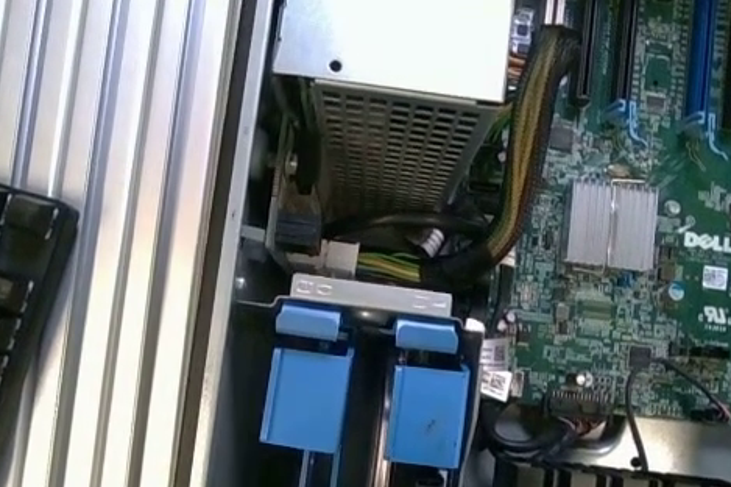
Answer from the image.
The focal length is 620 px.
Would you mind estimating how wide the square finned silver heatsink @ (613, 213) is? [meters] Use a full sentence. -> The width of the square finned silver heatsink @ (613, 213) is 0.044m.
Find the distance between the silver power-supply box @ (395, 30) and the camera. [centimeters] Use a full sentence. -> The silver power-supply box @ (395, 30) has a depth from the camera of 16.2cm.
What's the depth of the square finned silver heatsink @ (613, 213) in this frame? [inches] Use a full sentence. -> From the lens, the square finned silver heatsink @ (613, 213) is about 12.0in away.
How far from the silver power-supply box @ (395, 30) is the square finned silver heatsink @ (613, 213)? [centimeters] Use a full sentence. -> The distance separating the square finned silver heatsink @ (613, 213) and the silver power-supply box @ (395, 30) is roughly 18.3cm.
